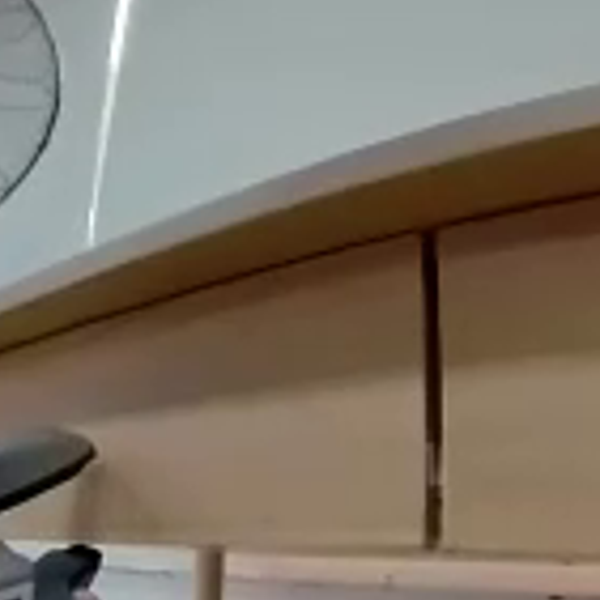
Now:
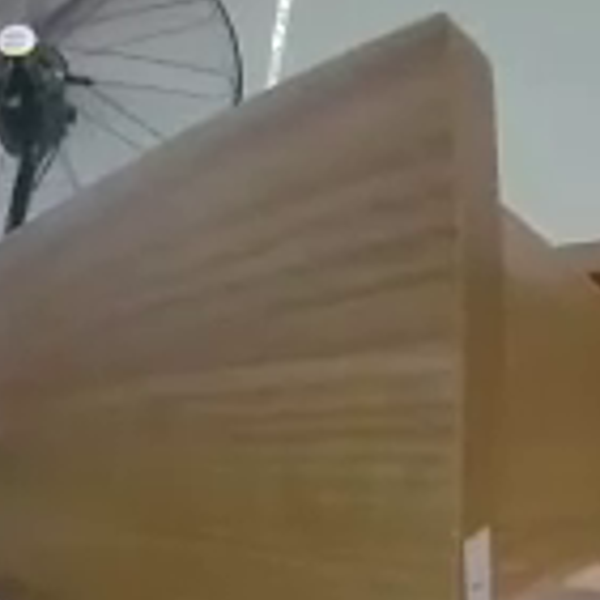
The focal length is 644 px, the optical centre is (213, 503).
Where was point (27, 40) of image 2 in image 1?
out of view
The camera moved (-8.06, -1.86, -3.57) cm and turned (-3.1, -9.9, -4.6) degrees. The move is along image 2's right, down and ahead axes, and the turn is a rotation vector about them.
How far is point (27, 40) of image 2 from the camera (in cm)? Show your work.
In image 1: out of view, so can't triangulate
Estimated depth ≈ 96.5 cm
